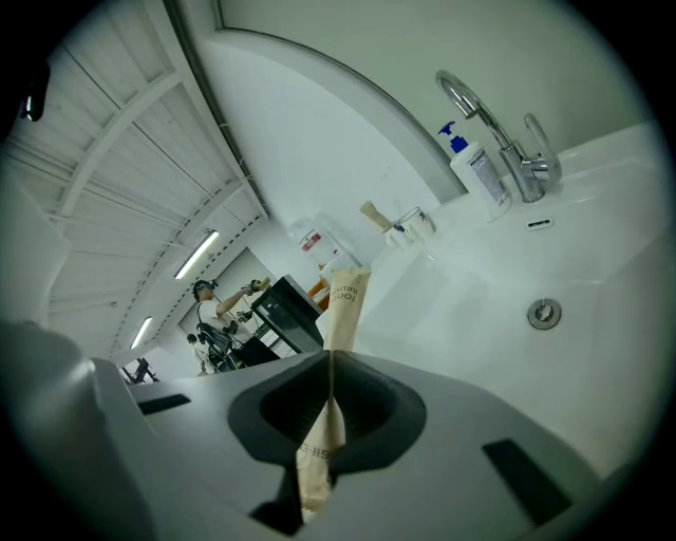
* **point (288, 283) observed depth:** 136.1 centimeters.
* **depth to point (233, 141):** 146.1 centimeters.
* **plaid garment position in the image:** No plaid garment in this image.
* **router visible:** No.
* **blue-topped pump bottle (x, y):** (472, 170)
